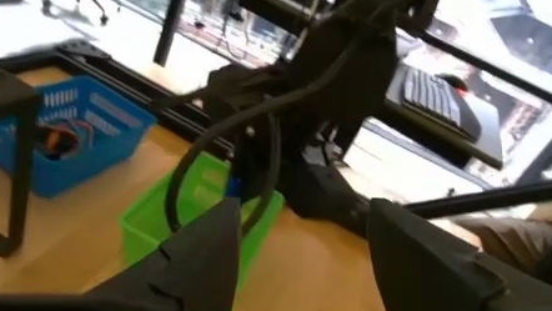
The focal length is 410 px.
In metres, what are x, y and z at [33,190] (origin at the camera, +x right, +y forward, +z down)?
(-0.232, 0.378, 0.033)

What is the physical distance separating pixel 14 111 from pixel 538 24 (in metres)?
3.336

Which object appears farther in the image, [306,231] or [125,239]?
[306,231]

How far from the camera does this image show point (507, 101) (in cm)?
305.6

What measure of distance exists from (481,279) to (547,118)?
3.559m

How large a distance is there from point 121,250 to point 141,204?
0.179 feet

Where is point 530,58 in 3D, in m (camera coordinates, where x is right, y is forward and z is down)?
(1.809, 2.886, -0.695)

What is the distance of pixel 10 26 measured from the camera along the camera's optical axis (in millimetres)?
2373

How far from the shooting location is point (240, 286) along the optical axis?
37.6 centimetres

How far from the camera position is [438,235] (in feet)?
0.272

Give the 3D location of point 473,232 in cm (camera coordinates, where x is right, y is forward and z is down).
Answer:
(33.5, 69.3, 13.1)

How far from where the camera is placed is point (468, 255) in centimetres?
7.4

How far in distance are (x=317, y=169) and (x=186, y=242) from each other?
24.8cm

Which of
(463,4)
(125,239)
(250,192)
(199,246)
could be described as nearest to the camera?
(199,246)

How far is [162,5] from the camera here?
315.7cm

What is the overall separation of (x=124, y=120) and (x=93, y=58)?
200 mm

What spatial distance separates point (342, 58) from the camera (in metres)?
0.236

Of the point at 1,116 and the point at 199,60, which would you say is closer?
the point at 1,116

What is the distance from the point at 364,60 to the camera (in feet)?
0.790

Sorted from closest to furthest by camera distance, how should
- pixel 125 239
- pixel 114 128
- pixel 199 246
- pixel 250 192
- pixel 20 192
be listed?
pixel 199 246, pixel 20 192, pixel 125 239, pixel 250 192, pixel 114 128

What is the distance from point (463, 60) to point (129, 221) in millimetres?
3237

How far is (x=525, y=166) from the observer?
3.196 metres

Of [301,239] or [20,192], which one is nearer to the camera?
[20,192]
